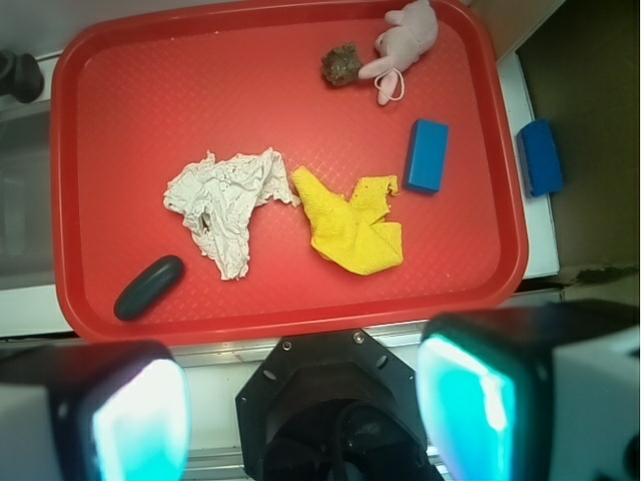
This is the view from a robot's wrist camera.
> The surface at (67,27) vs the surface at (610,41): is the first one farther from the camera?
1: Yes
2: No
1: Yes
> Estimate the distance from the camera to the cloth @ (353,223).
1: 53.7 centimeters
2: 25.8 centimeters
2: 25.8 centimeters
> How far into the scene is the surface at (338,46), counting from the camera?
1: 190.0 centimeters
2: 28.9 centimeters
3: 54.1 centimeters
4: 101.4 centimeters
2: 28.9 centimeters
